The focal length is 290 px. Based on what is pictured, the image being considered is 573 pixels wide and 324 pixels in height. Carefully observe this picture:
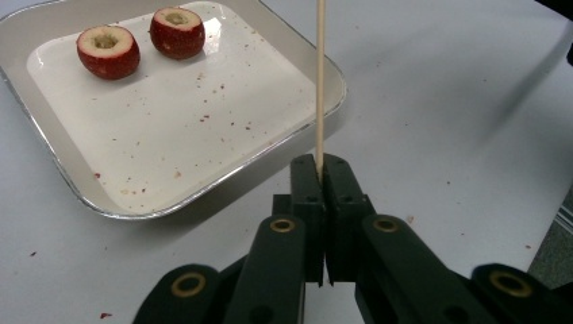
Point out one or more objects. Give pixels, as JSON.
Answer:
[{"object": "thin wooden skewer", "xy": [320, 81]}]

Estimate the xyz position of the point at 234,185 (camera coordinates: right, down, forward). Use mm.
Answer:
(-26, 12, 147)

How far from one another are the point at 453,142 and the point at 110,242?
201mm

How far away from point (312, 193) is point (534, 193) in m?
0.177

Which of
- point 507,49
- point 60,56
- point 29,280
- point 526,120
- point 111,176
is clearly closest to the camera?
point 29,280

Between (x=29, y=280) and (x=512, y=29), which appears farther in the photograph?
(x=512, y=29)

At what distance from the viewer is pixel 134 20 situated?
19.3cm

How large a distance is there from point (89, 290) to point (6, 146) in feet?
0.273

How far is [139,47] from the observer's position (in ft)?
0.594

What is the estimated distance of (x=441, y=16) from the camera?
0.278 metres

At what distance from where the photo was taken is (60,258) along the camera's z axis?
117 mm

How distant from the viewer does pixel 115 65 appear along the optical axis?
0.502ft

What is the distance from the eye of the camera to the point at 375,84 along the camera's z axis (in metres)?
0.208

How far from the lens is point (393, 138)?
184 mm

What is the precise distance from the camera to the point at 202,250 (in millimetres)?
128

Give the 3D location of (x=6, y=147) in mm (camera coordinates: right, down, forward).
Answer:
(-131, -7, 136)

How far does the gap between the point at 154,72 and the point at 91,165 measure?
0.219 ft

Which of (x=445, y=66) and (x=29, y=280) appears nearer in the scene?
(x=29, y=280)
